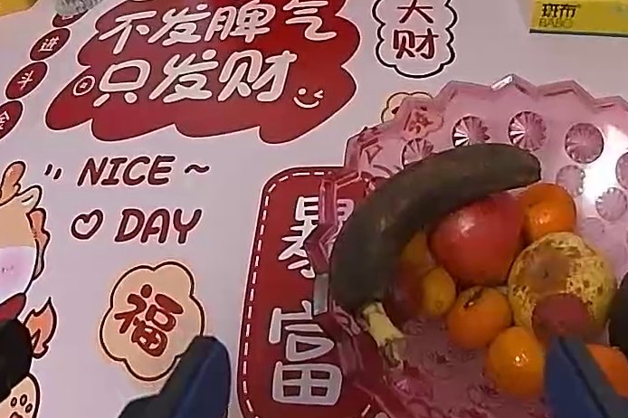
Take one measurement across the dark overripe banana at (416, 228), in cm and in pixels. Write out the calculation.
Actual size ≈ 12.4 cm
Edge pixels: (343, 312), (492, 143)
Apparent size = sqrt((492 - 343)^2 + (312 - 143)^2) = 225 px
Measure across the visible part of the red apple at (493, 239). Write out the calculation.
Actual size ≈ 5.6 cm
Edge pixels: (440, 263), (524, 226)
Apparent size = sqrt((524 - 440)^2 + (263 - 226)^2) = 92 px
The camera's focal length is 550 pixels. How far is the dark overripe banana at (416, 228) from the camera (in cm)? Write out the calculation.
Distance from the camera = focal length * actual size / apparent size = 550 * 12.4 / 225 = 30.3 cm
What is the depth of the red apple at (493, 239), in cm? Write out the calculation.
Distance from the camera = focal length * actual size / apparent size = 550 * 5.6 / 92 = 33.5 cm
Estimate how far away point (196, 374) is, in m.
0.100
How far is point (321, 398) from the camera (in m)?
0.322
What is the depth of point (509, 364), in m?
0.284
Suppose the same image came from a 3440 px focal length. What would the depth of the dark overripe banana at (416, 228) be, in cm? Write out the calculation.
Distance from the camera = focal length * actual size / apparent size = 3440 * 12.4 / 225 = 189.6 cm
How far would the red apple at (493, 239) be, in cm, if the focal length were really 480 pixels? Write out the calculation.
Distance from the camera = focal length * actual size / apparent size = 480 * 5.6 / 92 = 29.2 cm
